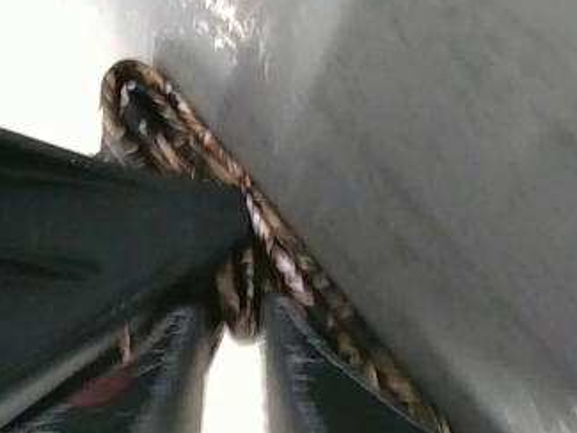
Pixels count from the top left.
What's the range from the camera to the spot at (380, 377) (cm)?
13.4 cm
Compute the depth of the spot at (210, 235) in camera coordinates. Report lengths in cm.
13.5 cm
Between the spot at (554, 203) and the spot at (439, 389), what's closest to the camera?
the spot at (554, 203)
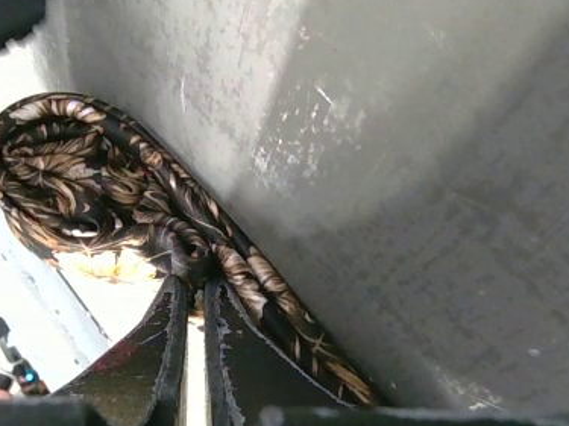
What's the range from the camera to the spot at (67, 62) (cm)?
15.7 cm
Compute the depth of the spot at (131, 162) in camera coordinates. Report lengths in cm.
13.9 cm
Between the spot at (175, 217) and the spot at (216, 357), what's closest to the camera?
the spot at (216, 357)
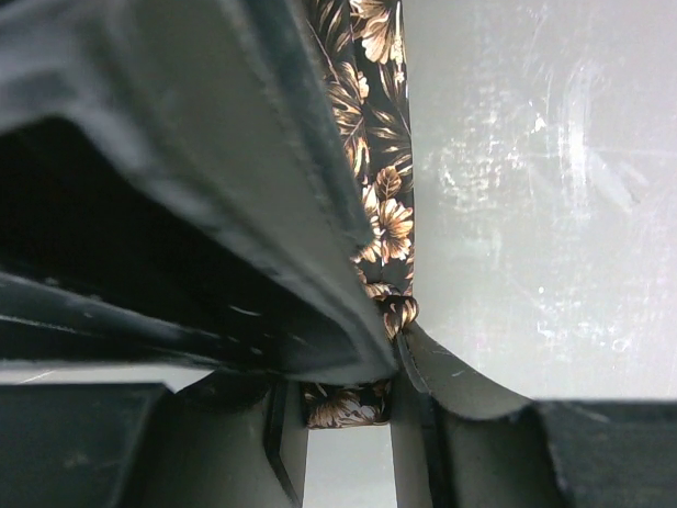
What's the range from the camera to the spot at (525, 182) (cm)?
13.3 cm
Compute the depth of the spot at (427, 207) in camera coordinates. Report lengths in cm.
13.8 cm
Between the spot at (526, 149) and the spot at (347, 311), what's closest to the camera?
the spot at (347, 311)
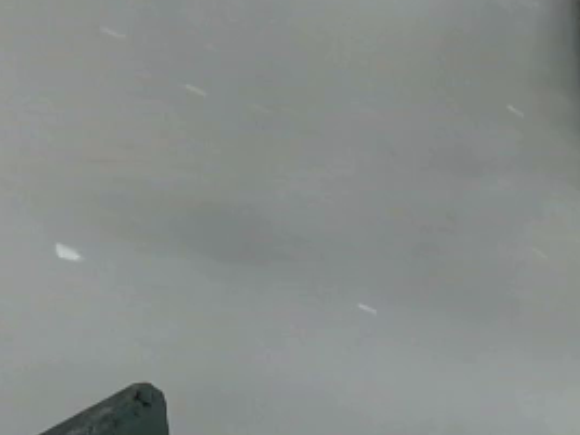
What's the range from the camera to the spot at (150, 243) (cm)?
25.1 cm
Compute the depth of the spot at (76, 42) in camera coordinates. Report lengths in cm.
25.3 cm
Between the spot at (11, 133) and the spot at (137, 420), what's closest to the camera?
the spot at (137, 420)
